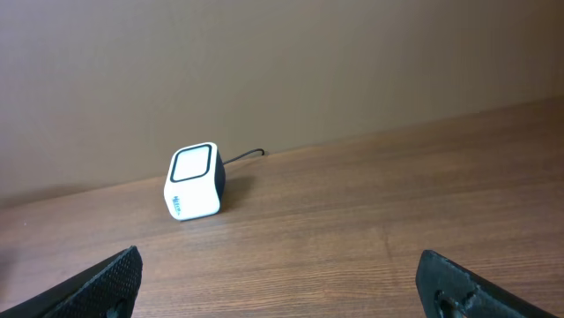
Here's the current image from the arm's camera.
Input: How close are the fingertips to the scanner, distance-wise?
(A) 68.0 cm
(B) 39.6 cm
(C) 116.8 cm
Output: B
